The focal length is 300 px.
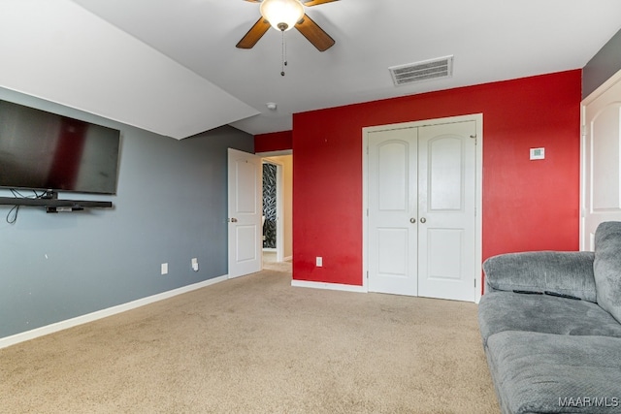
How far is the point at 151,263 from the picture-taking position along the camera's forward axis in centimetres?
337

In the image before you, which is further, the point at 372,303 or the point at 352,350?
the point at 372,303

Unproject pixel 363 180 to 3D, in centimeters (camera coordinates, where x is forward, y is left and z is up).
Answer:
(370, -65, 32)

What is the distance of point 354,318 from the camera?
277 cm

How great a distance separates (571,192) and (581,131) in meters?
0.57

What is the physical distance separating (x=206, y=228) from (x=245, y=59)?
94.2 inches

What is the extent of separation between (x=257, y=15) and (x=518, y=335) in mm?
2361

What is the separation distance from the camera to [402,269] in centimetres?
353

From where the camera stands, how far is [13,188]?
2270mm

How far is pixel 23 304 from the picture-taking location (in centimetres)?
233

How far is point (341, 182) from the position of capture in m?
3.84

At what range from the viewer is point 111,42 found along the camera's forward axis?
2.19 meters

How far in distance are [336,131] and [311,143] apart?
1.19 ft

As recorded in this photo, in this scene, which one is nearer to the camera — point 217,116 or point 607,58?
point 607,58

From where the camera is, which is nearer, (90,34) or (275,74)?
(90,34)

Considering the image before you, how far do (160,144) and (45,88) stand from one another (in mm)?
1225

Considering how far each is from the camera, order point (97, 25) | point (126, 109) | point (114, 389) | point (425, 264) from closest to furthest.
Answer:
point (114, 389) → point (97, 25) → point (126, 109) → point (425, 264)

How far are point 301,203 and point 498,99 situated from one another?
252cm

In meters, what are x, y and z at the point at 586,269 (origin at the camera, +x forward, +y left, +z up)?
(1.80, -1.66, -0.37)

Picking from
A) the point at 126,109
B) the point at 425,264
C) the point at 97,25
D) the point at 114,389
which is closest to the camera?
the point at 114,389

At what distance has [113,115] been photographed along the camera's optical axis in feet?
9.52

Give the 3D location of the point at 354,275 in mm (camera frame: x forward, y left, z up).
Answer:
(3748, -553, -863)

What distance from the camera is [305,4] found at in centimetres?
160
